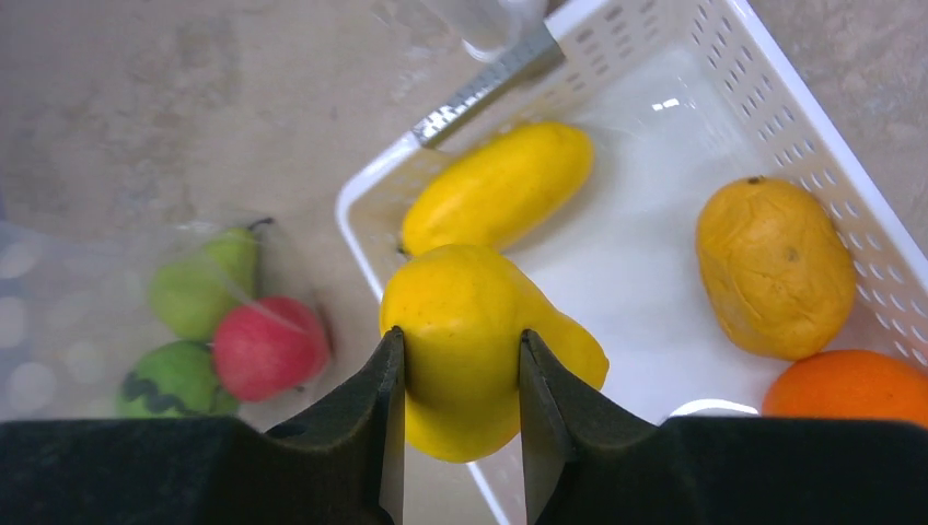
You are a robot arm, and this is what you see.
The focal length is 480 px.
For the yellow fruit near [775, 257] to reach the red fruit near [268, 341], which depth direction relative to the camera is needed: farther or closer? -> farther
Toward which side of the frame must the yellow fruit near [775, 257] be moved to get to the red fruit near [268, 341]? Say left or right. -> left
Is the yellow fruit near [775, 257] down or up from the red fruit near [268, 341] as it appears in the image? -> up
